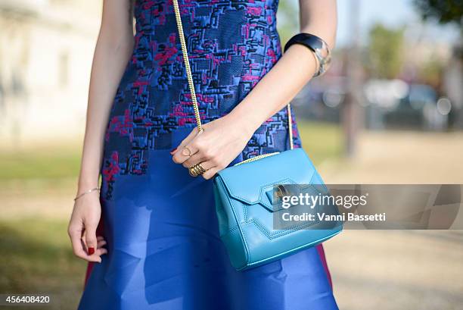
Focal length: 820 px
Q1. Let me know the depth of the surface at (190, 37).
A1. It's 1.42 meters away.

Q2. Give me the range from the camera to the turquoise leather handbag seen at (263, 211).
A2. Roughly 1.32 meters.

Q3. depth from camera for the black cuff bracelet seen at (315, 48)
A3. Approximately 1.39 meters.

Q4. how far away is the surface at (222, 108) from the camera in this shot
A4. About 1.39 meters.

